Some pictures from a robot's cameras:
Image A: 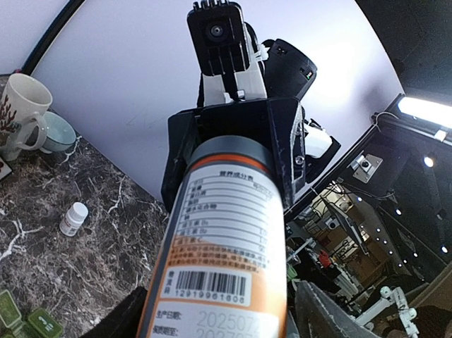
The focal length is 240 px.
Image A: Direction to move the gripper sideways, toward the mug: left.
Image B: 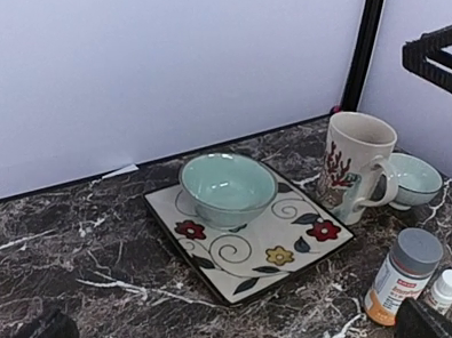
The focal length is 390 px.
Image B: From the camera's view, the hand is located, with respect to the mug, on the left.
